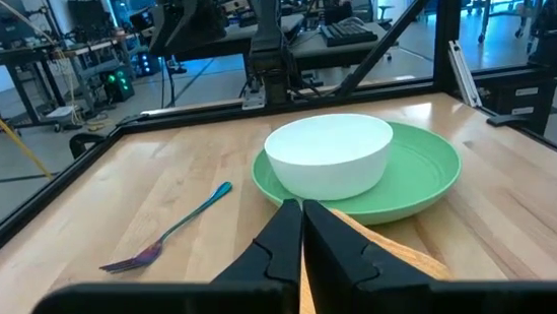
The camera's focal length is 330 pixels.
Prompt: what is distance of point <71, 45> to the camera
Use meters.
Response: about 3.951 m

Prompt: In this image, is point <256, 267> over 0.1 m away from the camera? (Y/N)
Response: N

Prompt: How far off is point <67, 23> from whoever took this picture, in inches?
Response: about 157.4 in

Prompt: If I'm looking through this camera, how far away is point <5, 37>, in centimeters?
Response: about 343.0 cm

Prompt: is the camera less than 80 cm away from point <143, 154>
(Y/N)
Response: Y

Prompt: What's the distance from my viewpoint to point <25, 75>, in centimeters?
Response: about 383.8 cm

